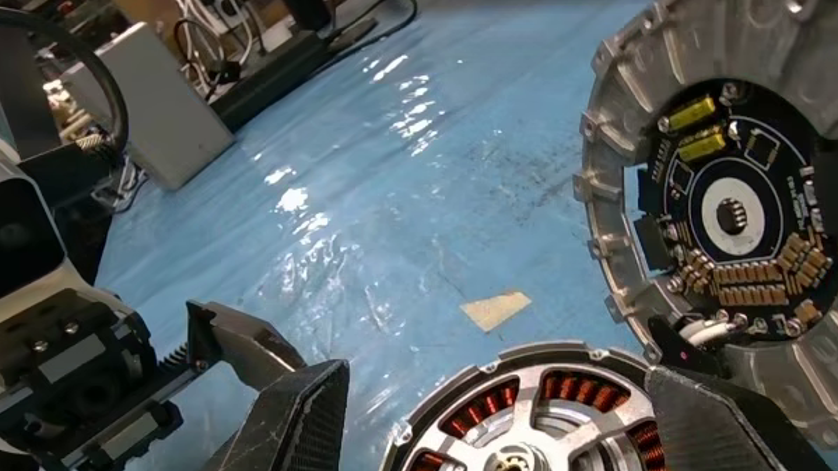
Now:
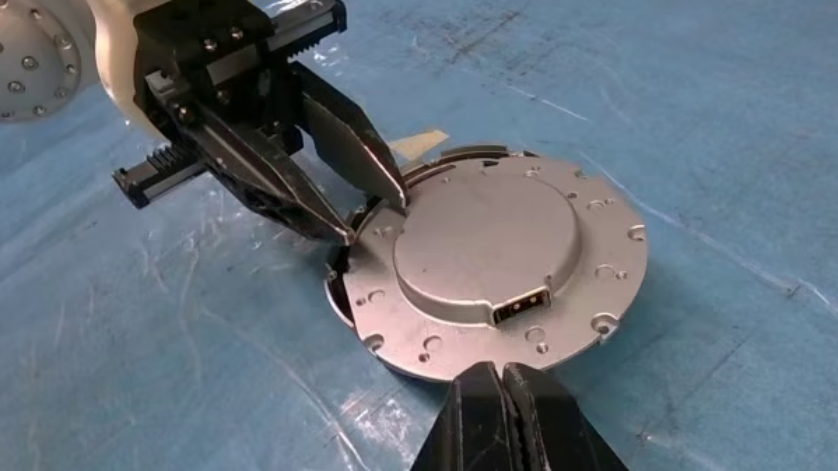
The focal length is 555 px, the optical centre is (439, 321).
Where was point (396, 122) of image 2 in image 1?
[474, 279]
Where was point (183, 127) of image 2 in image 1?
moved
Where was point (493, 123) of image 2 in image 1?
[583, 285]
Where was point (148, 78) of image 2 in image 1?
moved
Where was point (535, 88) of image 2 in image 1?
hidden
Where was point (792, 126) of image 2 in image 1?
out of view
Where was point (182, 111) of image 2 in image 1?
moved
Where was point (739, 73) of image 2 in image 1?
out of view
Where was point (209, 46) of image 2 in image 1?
moved
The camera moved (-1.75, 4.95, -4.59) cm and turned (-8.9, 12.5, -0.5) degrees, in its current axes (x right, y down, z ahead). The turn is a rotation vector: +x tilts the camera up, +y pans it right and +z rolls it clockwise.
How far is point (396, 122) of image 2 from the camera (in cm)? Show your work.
Same point in image 1: (474, 279)
Lens distortion: small
Corrected for the turn = (474, 279) rotated by (8.9, -12.5, 0.5) degrees = (352, 189)
Disparity in y = 189 - 122 = 67 px
Pixels from centre = 189 - 321 = -132 px
Depth = (focal length · move down - pixels from centre · move ahead) / disparity = (555 · 4.95 - (-132) · (-4.59)) / 67 = (2747.25 - 605.88) / 67 = 2141.37 / 67 = 32.0 cm
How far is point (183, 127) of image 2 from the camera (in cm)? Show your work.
Same point in image 1: it moved, so can't triangulate
Depth by eye ≈ 17.8 cm
